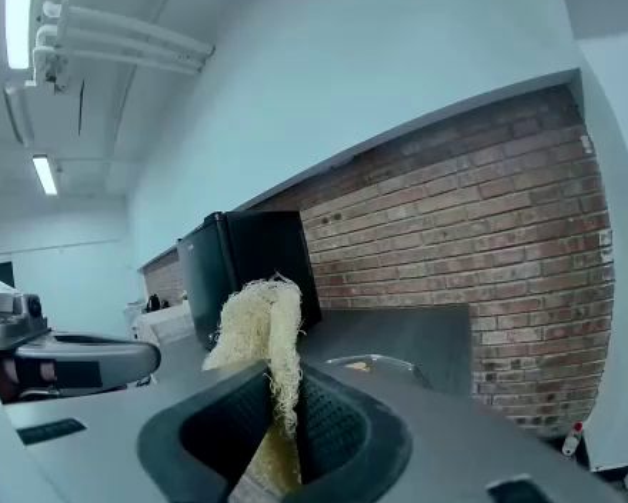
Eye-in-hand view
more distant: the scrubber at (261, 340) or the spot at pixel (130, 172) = spot at pixel (130, 172)
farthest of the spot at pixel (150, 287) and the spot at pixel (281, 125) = spot at pixel (150, 287)
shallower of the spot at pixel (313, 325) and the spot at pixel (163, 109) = spot at pixel (313, 325)
